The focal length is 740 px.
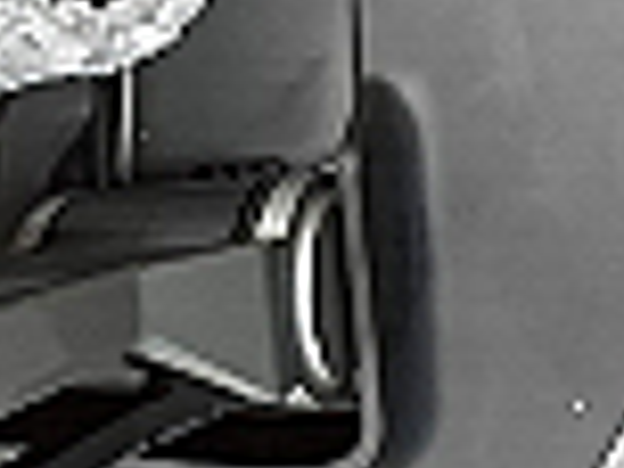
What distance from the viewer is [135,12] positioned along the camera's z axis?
1.167 ft

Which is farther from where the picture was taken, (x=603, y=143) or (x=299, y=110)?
(x=299, y=110)

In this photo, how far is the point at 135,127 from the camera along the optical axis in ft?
1.736

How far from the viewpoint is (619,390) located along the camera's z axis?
14.38 inches

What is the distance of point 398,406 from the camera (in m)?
0.407

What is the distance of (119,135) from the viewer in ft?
1.711

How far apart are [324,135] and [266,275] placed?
140 mm

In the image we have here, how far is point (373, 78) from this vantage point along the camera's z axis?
1.368ft

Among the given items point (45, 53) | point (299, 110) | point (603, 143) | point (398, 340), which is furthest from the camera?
point (299, 110)

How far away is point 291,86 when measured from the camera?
0.470m

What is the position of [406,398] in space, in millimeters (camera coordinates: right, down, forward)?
(52, 89, 406)

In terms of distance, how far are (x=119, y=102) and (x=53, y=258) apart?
189 millimetres

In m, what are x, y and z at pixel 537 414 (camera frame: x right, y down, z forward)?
(0.118, 0.094, 0.381)

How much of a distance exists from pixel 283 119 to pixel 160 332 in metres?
0.202

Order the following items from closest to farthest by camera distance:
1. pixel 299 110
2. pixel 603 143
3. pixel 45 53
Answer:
pixel 45 53 → pixel 603 143 → pixel 299 110

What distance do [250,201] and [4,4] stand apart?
0.137 meters

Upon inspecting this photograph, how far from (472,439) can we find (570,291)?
95 millimetres

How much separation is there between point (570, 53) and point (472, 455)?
0.725 ft

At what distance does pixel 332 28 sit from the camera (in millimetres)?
459

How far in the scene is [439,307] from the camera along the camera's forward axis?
0.398m

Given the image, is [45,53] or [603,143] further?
[603,143]

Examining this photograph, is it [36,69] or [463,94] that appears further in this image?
[463,94]

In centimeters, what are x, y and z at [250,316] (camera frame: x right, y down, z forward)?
(-2.7, 3.7, 34.0)
